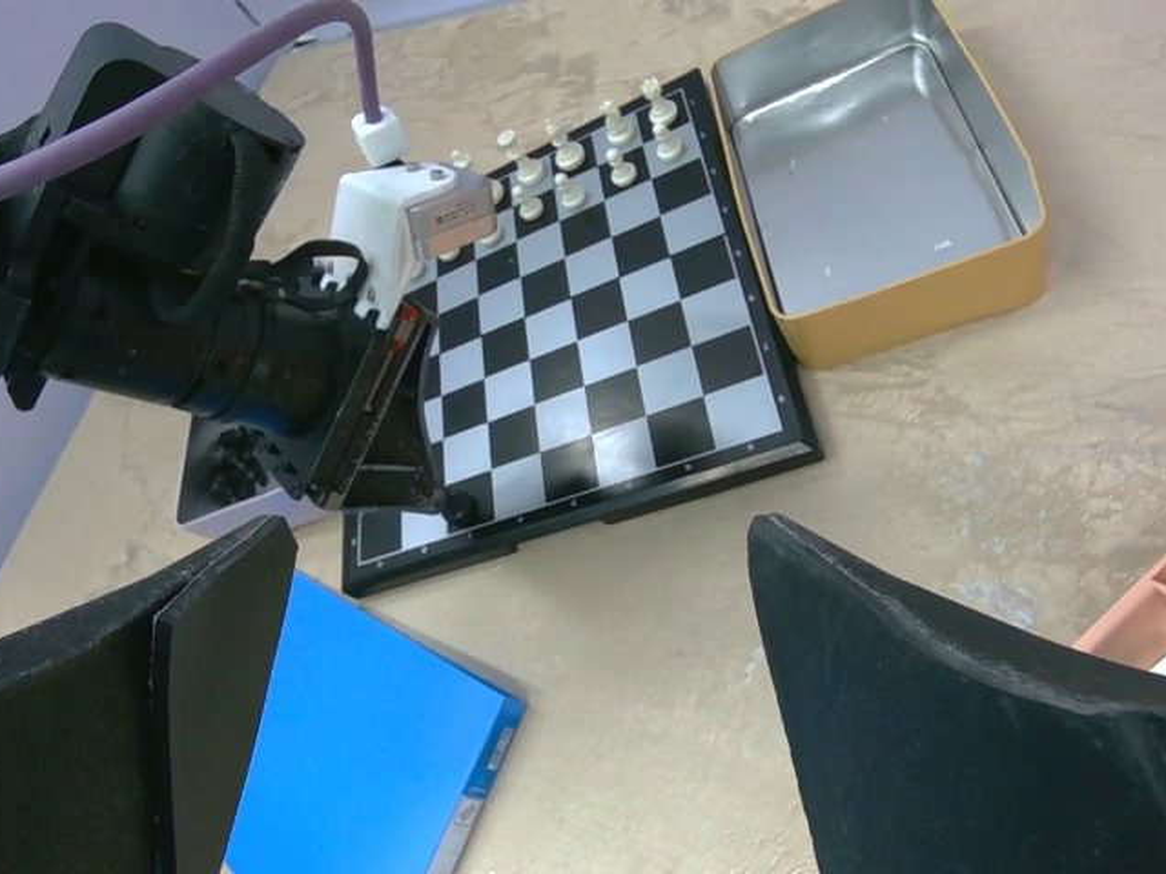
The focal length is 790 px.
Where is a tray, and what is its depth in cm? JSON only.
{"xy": [884, 182], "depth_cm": 41.5}
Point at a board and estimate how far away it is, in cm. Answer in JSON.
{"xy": [616, 405], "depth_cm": 42.6}
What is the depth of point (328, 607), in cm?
47.9
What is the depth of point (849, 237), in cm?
41.1
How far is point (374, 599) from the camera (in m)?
0.475
